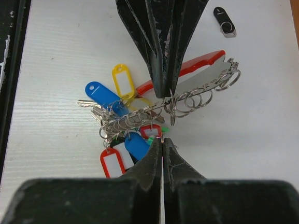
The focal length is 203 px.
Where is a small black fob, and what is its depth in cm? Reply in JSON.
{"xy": [224, 20], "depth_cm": 31.4}
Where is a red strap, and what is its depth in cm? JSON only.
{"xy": [202, 62], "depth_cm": 18.7}
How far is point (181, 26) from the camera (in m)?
0.12
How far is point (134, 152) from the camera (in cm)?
22.3
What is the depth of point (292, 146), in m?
0.29
